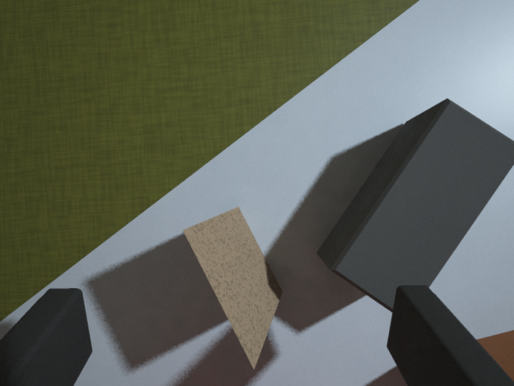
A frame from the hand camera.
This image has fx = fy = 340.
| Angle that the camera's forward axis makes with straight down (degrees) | 3 deg |
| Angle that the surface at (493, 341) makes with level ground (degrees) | 90 deg |
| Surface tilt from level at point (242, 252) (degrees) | 80 deg |
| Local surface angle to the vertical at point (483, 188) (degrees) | 90 deg |
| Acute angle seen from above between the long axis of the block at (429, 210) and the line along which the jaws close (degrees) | 56 deg |
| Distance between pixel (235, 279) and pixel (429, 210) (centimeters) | 6.6 cm |
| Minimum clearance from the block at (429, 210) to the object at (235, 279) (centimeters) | 2.1 cm |
